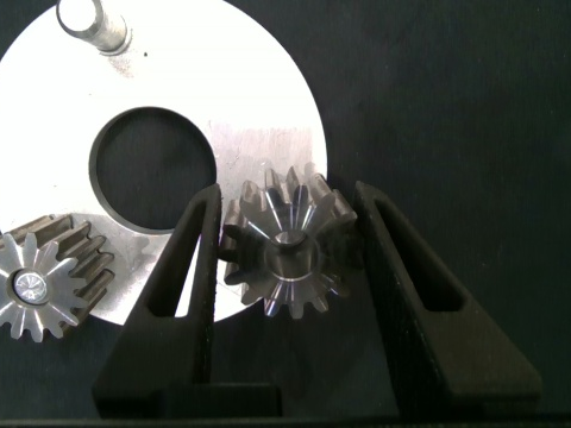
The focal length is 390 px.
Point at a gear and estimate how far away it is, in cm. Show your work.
Location: (41, 266)
Edges: (20, 228), (65, 329)
Apparent size = sqrt((65 - 20)^2 + (329 - 228)^2) = 111 px
Physical size ≈ 4.0 cm
Distance = focal length * physical size / apparent size = 390 * 4.0 / 111 = 14.1 cm
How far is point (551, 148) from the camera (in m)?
0.156
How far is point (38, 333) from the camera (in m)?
0.137
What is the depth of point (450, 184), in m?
0.159
